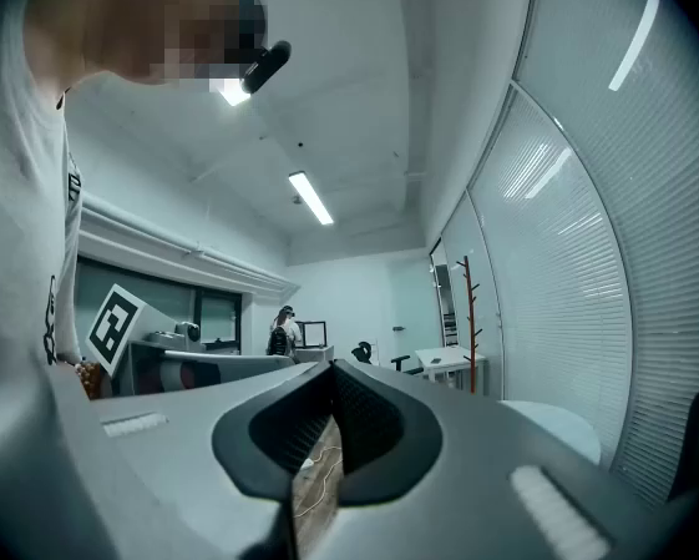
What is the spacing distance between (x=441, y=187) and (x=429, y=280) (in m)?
1.576

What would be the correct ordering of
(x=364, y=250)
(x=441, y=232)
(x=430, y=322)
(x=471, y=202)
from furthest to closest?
1. (x=364, y=250)
2. (x=430, y=322)
3. (x=441, y=232)
4. (x=471, y=202)

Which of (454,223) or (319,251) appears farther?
(319,251)

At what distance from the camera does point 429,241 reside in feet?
10.001

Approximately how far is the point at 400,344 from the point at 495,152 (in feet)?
9.460

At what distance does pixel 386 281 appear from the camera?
10.956 feet

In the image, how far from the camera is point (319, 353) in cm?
318.0

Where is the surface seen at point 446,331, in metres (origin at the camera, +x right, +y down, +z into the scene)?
(1.698, 0.893, 3.066)

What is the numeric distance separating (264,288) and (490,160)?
3.537 m

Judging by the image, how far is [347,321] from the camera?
3371 millimetres

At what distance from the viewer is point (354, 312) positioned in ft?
11.050

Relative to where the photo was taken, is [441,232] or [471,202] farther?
[441,232]

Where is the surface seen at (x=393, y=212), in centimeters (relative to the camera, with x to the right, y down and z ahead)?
(87.1, -132.3, 355.8)

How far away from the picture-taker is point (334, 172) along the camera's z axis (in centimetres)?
252.8

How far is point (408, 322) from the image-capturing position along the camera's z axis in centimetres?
312.2

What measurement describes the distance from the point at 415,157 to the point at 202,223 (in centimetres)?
308.9

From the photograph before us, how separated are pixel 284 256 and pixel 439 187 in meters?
3.106

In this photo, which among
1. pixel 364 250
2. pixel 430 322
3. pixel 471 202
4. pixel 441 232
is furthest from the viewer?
pixel 364 250

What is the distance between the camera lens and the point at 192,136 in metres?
1.411

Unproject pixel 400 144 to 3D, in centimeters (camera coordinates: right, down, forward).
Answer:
(68.9, -176.1, 210.1)

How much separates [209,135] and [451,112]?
2.580 m

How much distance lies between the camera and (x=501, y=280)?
4.223ft

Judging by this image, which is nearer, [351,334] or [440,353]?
[440,353]
